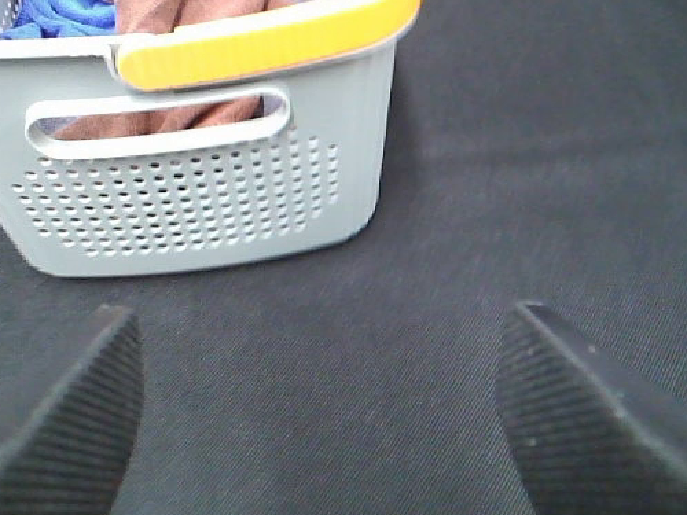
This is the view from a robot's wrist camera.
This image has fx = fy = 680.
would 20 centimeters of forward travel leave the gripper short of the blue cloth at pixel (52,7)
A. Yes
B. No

A

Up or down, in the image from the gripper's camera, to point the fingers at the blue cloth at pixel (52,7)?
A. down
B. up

B

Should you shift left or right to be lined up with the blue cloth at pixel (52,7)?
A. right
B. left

B

